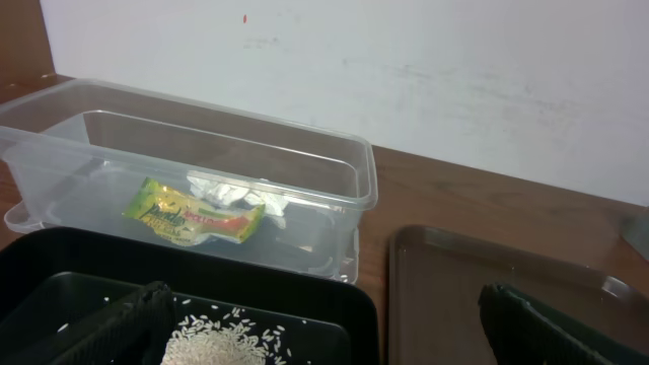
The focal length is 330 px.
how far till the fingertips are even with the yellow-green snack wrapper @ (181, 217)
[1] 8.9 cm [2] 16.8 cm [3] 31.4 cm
[2] 16.8 cm
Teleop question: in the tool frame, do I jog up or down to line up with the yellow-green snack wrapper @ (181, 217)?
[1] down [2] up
[1] down
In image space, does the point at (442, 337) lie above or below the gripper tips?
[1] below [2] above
[1] below
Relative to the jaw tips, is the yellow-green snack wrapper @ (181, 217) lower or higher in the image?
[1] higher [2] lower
[1] higher
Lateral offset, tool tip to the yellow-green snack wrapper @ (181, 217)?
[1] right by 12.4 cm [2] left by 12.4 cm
[2] left by 12.4 cm
